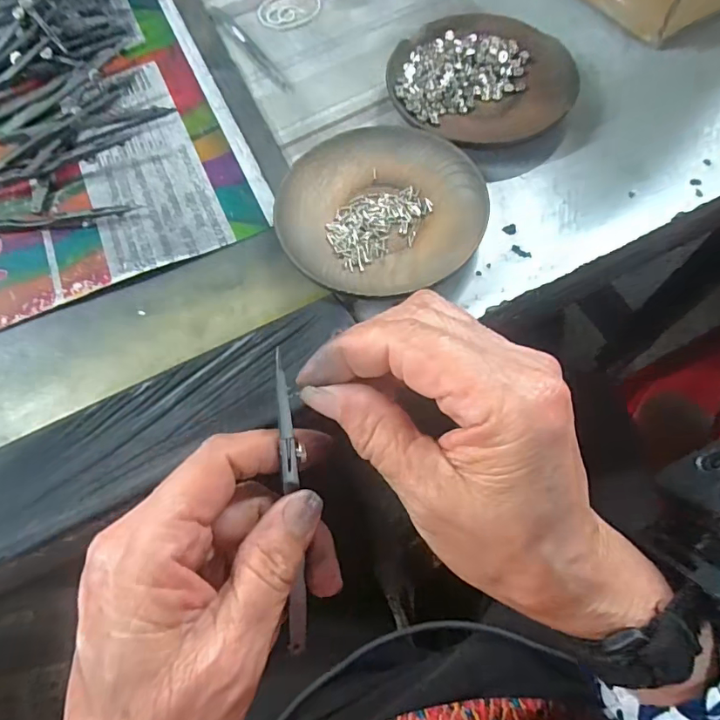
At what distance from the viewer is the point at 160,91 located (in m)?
0.333

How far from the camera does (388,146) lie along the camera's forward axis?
293 mm

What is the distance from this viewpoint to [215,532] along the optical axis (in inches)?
6.53

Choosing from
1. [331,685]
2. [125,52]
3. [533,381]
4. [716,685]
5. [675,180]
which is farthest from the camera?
[125,52]

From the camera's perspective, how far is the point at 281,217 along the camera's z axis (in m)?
0.271

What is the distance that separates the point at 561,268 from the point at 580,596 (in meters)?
0.172

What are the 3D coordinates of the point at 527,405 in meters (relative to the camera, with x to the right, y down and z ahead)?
(0.045, 0.012, 0.131)

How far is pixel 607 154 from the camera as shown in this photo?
30.0cm

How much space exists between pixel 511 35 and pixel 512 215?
0.139 m

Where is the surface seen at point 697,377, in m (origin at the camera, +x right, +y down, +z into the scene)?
(0.442, 0.023, 0.638)

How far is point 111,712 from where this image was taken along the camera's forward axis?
0.424 feet

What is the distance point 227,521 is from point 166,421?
0.267 feet

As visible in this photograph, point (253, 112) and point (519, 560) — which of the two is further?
point (253, 112)

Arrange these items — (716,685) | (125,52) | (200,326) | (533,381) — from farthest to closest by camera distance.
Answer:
1. (125,52)
2. (200,326)
3. (716,685)
4. (533,381)

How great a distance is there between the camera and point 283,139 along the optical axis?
0.314m

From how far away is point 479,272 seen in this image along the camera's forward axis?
267 millimetres

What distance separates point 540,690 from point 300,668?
0.502 ft

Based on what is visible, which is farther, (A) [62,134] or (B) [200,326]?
(A) [62,134]

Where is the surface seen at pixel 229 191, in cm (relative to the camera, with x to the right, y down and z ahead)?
(-7.9, -10.2, 29.5)

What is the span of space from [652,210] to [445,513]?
9.22 inches

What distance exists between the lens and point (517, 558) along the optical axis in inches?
5.71

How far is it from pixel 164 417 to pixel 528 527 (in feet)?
0.553
